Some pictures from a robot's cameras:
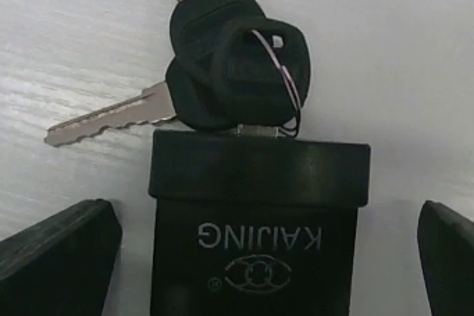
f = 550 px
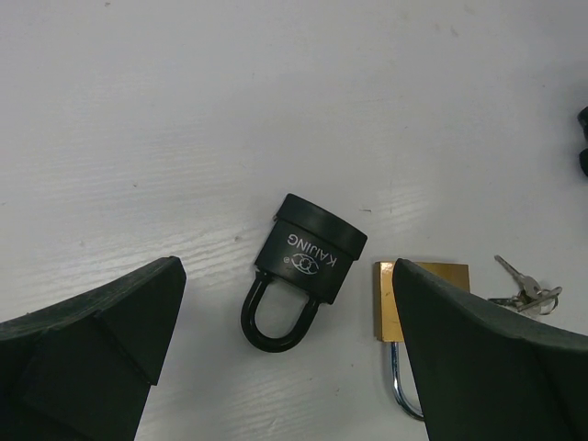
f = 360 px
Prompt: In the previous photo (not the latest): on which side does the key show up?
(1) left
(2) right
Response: (1)

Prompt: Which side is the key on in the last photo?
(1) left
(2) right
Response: (2)

